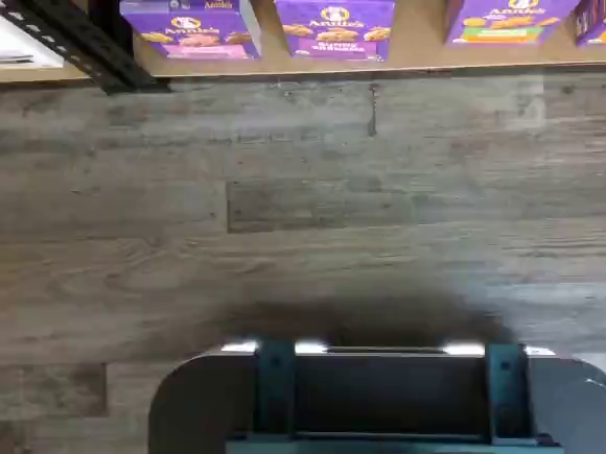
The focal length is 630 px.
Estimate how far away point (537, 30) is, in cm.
86.3
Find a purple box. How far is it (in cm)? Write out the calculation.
Position in the image: (349, 30)
Edge pixels: (283, 30), (390, 30)
Span in pixels = 390 - 283 = 107 px
Real span ≈ 13.7 cm
Distance from the camera = focal length × real span / span in pixels = 630 × 13.7 / 107 = 80.7 cm
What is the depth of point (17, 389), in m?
1.004
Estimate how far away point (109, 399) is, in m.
1.000
